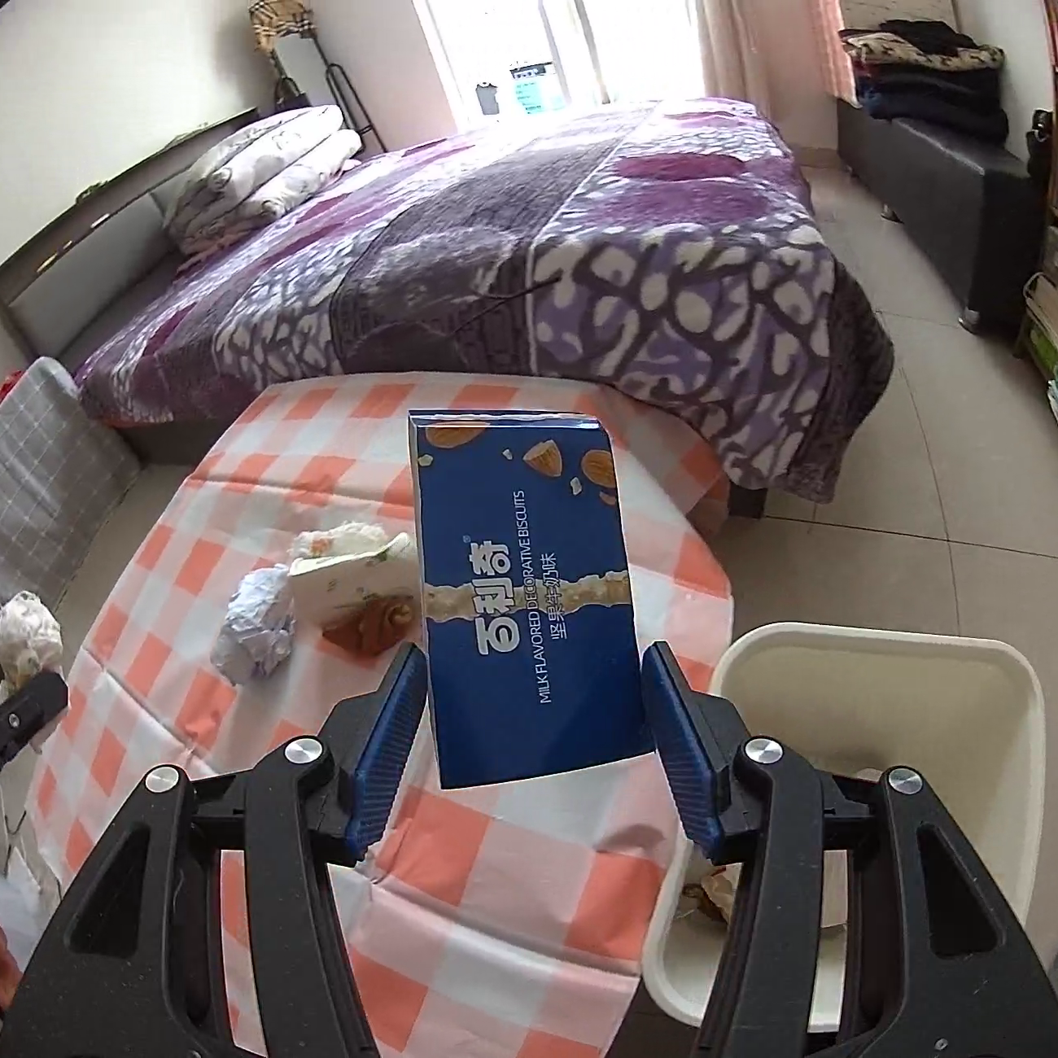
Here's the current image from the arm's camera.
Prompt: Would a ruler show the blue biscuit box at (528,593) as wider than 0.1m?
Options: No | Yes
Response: No

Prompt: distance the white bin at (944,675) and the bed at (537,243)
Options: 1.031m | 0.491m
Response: 0.491m

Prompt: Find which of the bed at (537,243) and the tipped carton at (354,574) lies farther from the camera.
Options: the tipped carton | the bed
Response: the bed

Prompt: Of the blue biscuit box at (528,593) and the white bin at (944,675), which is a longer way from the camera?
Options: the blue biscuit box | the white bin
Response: the white bin

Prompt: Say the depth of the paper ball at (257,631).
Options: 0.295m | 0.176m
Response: 0.295m

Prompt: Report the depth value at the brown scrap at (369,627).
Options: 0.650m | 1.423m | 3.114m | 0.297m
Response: 0.297m

